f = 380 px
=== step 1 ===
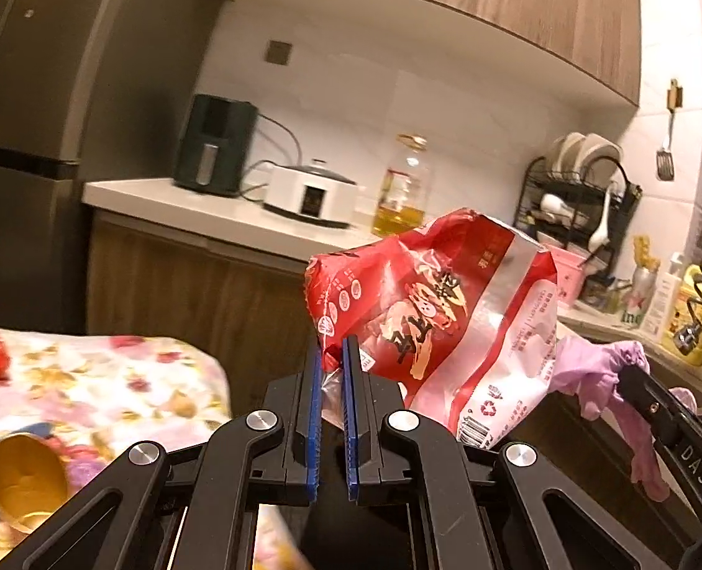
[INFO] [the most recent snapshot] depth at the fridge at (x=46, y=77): 52.5cm
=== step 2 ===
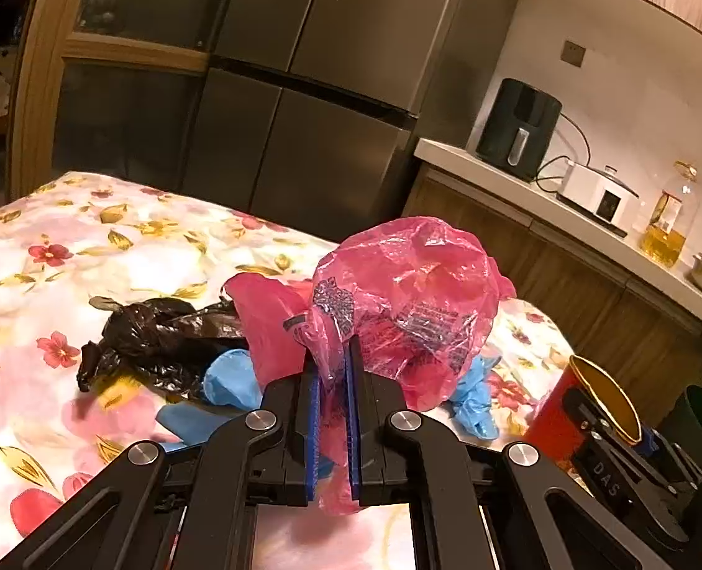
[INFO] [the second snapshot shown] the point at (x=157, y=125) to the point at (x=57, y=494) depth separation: 94.9cm
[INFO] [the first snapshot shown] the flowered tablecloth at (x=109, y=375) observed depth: 40.1cm
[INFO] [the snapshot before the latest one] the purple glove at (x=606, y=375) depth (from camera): 17.1cm
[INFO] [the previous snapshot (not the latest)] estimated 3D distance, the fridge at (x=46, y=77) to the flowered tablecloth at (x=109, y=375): 67.2cm
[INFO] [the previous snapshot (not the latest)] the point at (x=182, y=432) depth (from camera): 36.1cm
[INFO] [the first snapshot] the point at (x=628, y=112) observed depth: 101.8cm
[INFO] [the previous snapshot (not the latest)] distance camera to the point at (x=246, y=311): 84.2cm
